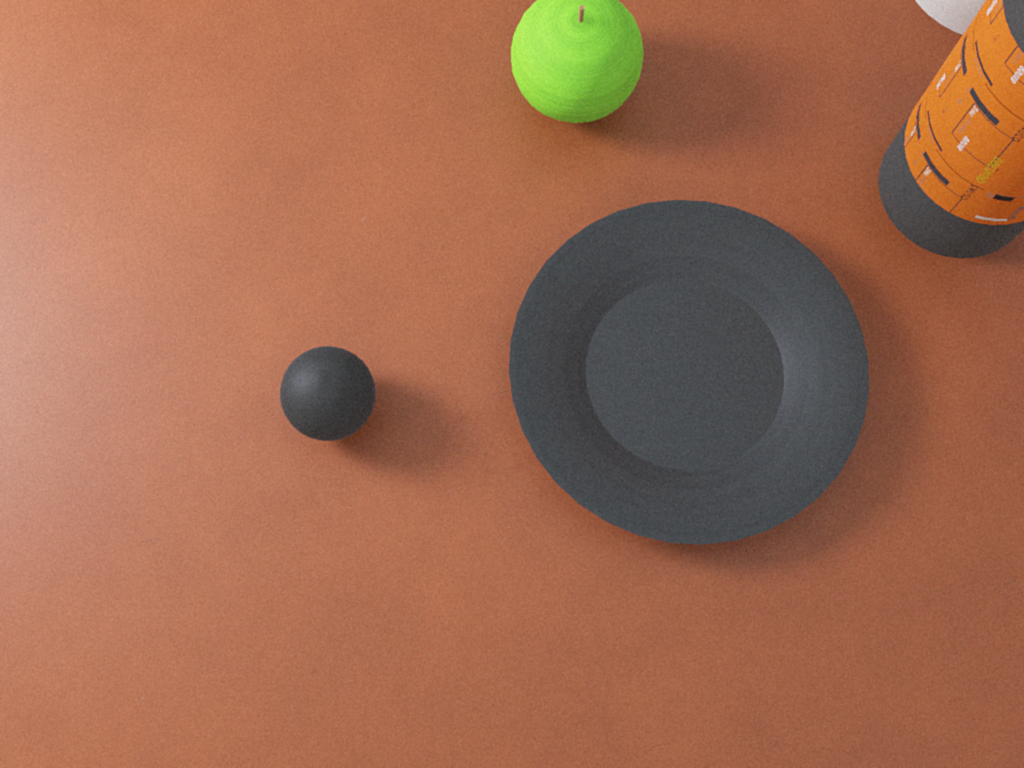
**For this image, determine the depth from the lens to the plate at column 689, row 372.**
53.8cm.

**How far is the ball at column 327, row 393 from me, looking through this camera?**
49.6cm.

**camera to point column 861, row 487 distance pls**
52.7cm.

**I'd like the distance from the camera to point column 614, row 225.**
54.6cm.

